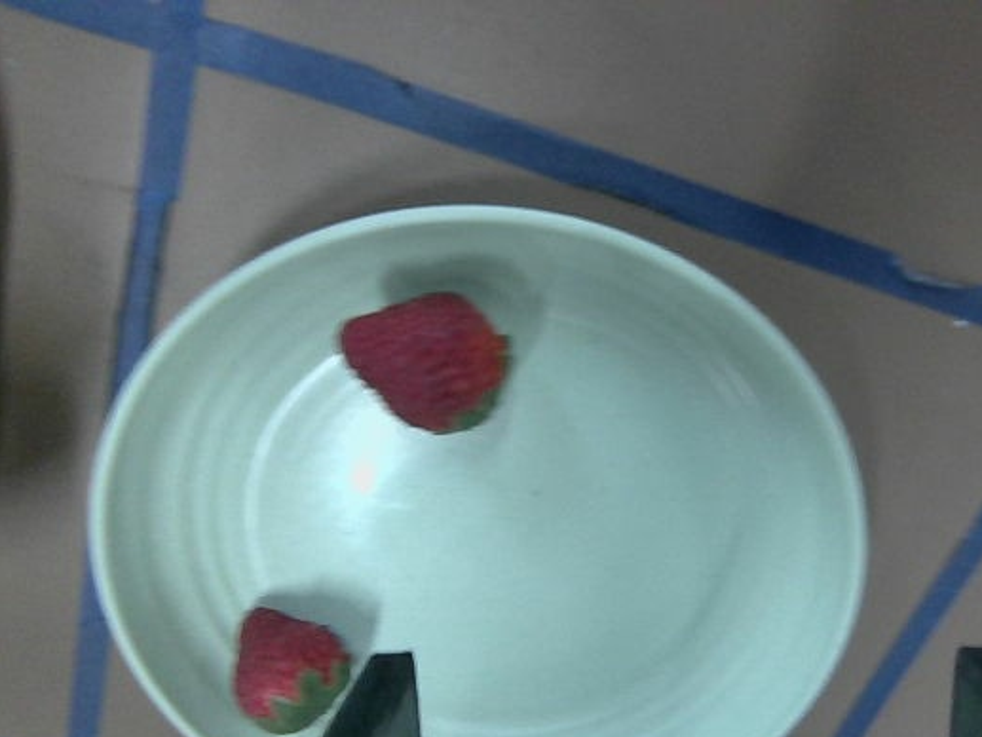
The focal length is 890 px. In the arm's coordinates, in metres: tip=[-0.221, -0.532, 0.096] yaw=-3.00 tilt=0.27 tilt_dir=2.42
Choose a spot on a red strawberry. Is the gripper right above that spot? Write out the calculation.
Red strawberry: at (428, 352)
Spot straight below the gripper: (604, 455)
Offset right in the picture: about -0.043 m
Offset up in the picture: about 0.037 m
Picture right, in the arm's axes = (cos(yaw), sin(yaw)) = (cos(-3.00), sin(-3.00)) = (-0.990, -0.141)
Picture up, in the arm's axes = (-sin(yaw), cos(yaw)) = (0.141, -0.990)
Move = offset right * picture right + offset up * picture up = -0.043 * (-0.990, -0.141) + 0.037 * (0.141, -0.990) = (0.048, -0.031) m
Goal = tip + move = (-0.221, -0.532) + (0.048, -0.031) = (-0.173, -0.563) m
Length of the move = sqrt(0.048^2 + (-0.031)^2) = 0.057 m
Lined up (within 0.02 m)? 0.057 >= 0.02, so no
